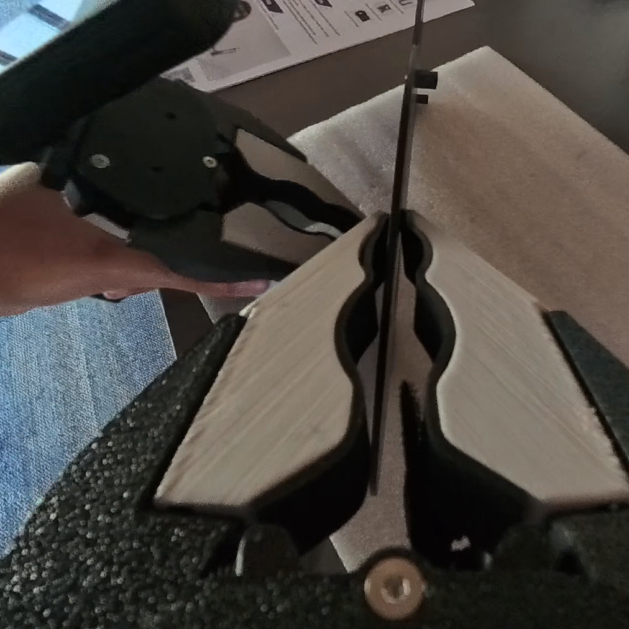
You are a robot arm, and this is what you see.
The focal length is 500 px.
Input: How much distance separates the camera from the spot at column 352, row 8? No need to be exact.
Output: About 41 centimeters
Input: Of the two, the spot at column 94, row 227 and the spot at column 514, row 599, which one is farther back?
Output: The spot at column 94, row 227
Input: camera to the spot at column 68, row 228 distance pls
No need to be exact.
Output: About 23 centimeters
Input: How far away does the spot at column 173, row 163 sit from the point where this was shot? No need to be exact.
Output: About 21 centimeters
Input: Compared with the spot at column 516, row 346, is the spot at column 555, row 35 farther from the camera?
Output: Yes
